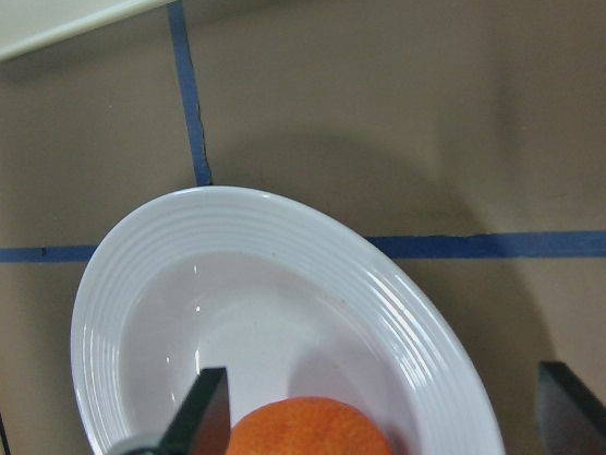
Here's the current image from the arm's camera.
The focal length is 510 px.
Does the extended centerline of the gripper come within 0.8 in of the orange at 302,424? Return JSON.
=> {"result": false}
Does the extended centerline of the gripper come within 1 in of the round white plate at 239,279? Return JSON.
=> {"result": false}
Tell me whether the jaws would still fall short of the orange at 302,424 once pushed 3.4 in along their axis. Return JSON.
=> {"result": false}
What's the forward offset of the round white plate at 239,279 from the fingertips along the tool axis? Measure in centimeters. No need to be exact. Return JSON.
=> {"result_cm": 7}
